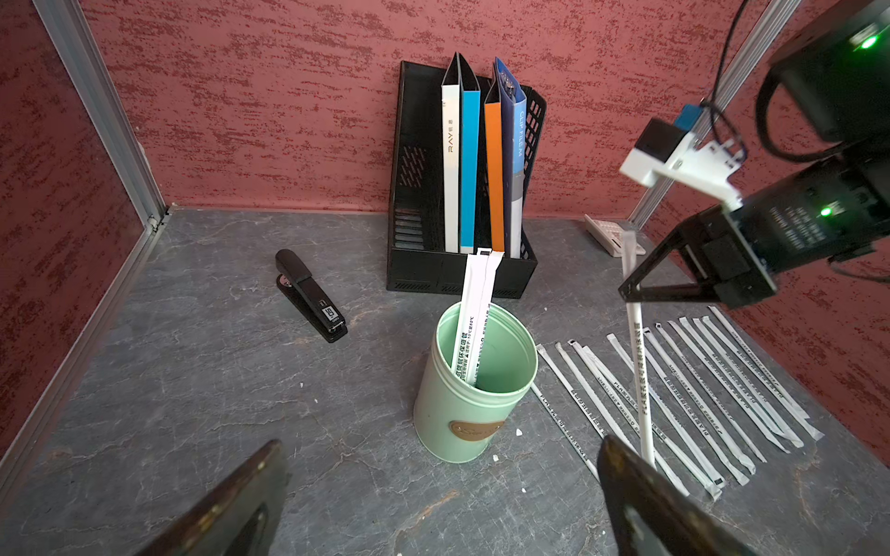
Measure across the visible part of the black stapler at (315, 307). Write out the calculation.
Physical span: about 14.8 cm
Edge pixels: (276, 255), (338, 339)
Apparent span = sqrt((338 - 276)^2 + (339 - 255)^2) = 104 px
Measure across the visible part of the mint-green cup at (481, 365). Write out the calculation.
Physical span: about 18.1 cm
Edge pixels: (455, 462), (498, 306)
Apparent span = sqrt((498 - 455)^2 + (462 - 306)^2) = 162 px
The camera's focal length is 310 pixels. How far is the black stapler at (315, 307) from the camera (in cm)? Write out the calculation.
Depth = focal length * physical span / apparent span = 310 * 14.8 / 104 = 44.1 cm
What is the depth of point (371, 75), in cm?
54.5
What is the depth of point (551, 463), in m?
0.40
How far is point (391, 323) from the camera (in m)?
0.50
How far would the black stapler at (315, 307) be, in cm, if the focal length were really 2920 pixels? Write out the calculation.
Depth = focal length * physical span / apparent span = 2920 * 14.8 / 104 = 415.5 cm
